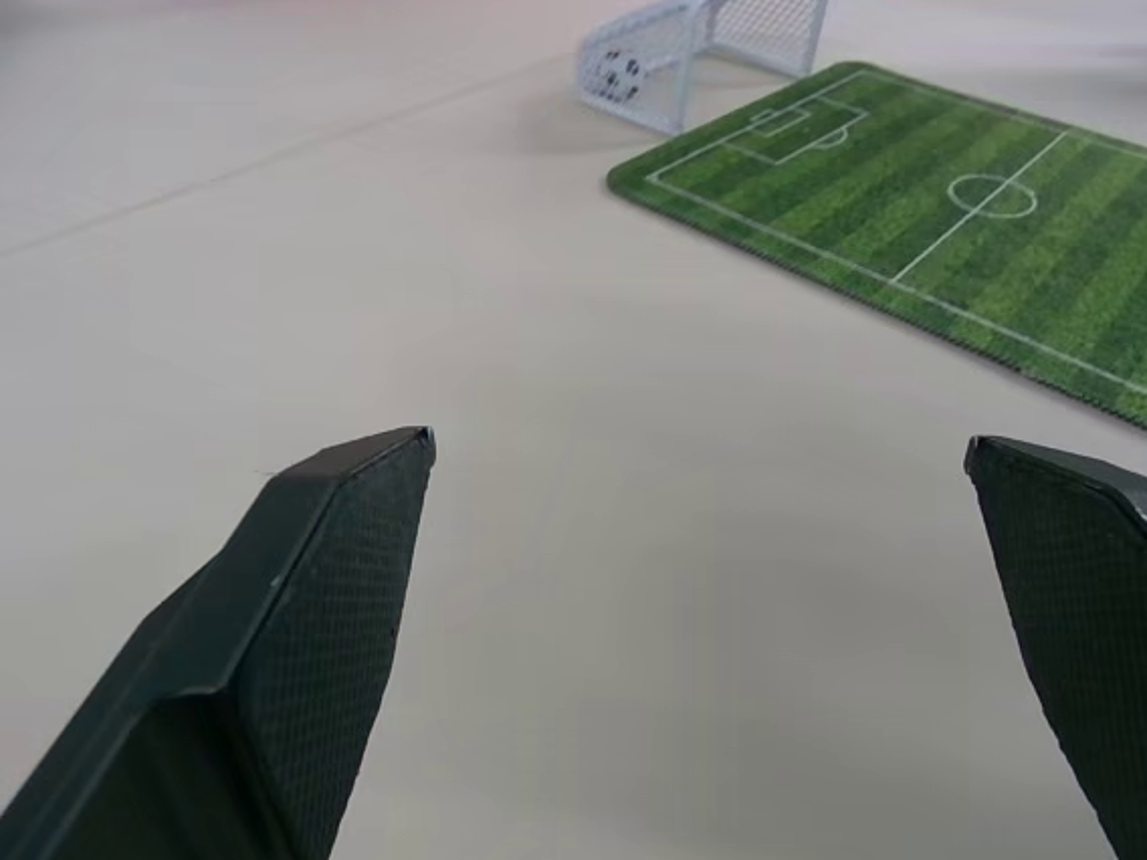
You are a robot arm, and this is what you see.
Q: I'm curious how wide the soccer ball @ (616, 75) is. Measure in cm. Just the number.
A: 2.1
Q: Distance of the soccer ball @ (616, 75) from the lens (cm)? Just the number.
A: 35.7
